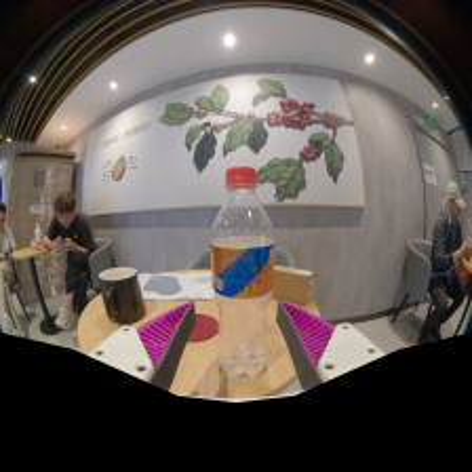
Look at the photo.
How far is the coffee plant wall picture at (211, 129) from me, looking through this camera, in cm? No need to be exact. I'd say 127 centimetres.
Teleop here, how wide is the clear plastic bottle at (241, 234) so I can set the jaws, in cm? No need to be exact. Looks like 6 centimetres.
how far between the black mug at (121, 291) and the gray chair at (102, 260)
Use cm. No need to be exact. My estimate is 161 centimetres.
